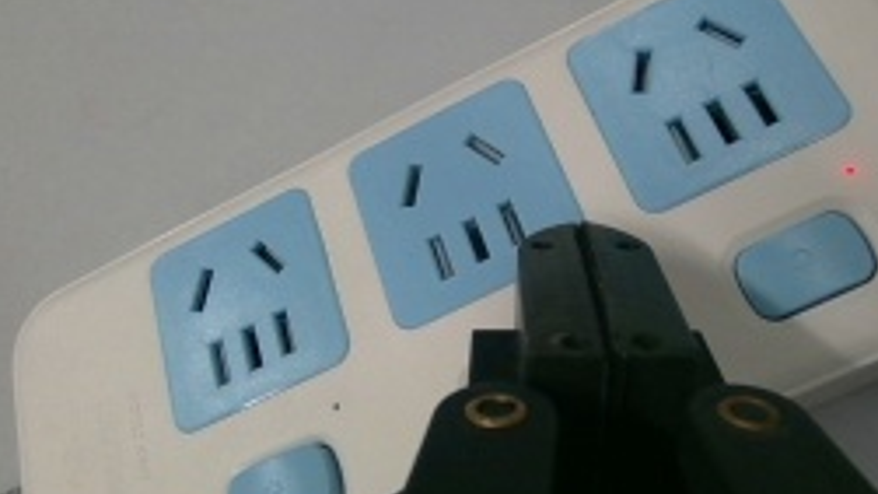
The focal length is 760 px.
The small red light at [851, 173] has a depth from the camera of 4 inches.
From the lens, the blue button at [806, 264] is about 4 inches away.
